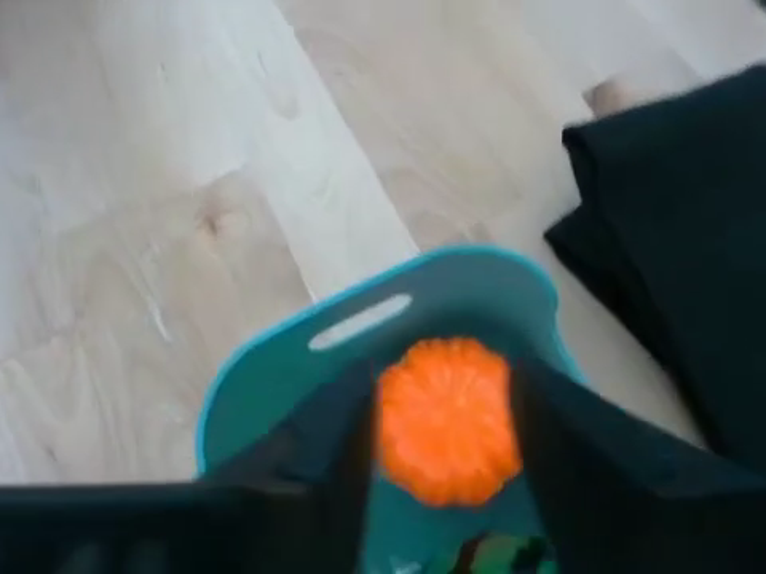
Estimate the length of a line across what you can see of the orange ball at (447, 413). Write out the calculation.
Actual size ~ 4.7 cm
Edges: (447, 338), (447, 506)
Apparent size = 506 - 338 = 168 px
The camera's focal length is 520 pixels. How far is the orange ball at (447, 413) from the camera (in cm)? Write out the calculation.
Distance = focal length * actual size / apparent size = 520 * 4.7 / 168 = 14.5 cm
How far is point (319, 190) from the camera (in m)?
0.22
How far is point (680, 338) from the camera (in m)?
0.16
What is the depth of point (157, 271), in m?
0.22
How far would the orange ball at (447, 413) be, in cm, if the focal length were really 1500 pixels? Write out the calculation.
Distance = focal length * actual size / apparent size = 1500 * 4.7 / 168 = 42.0 cm
